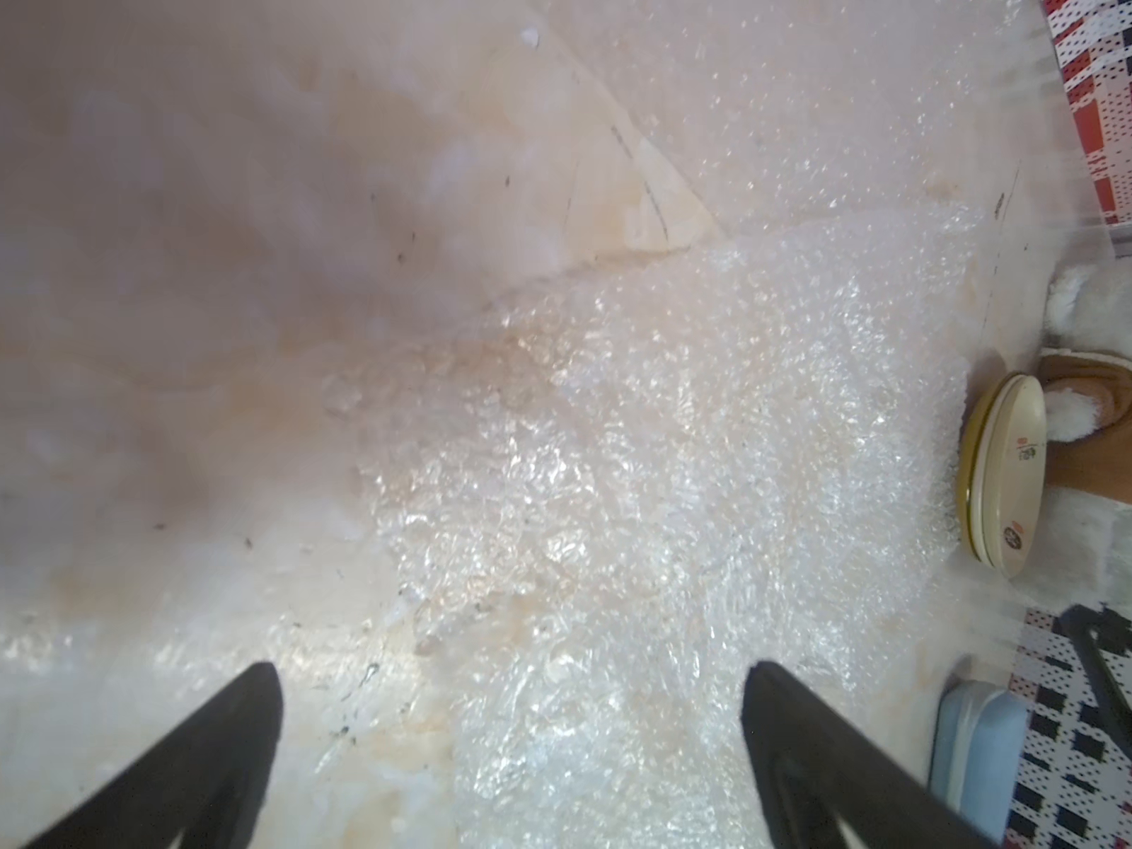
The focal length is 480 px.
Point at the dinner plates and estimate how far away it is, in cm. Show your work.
Pixel: (1002, 478)
Edge pixels: (992, 567), (1010, 373)
Span in the image = sqrt((1010 - 992)^2 + (567 - 373)^2) = 195 px
Actual span ≈ 14.5 cm
Depth = focal length * actual span / span in the image = 480 * 14.5 / 195 = 35.7 cm
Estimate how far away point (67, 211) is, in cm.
10.5
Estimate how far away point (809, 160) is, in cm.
23.9
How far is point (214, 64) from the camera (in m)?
0.115
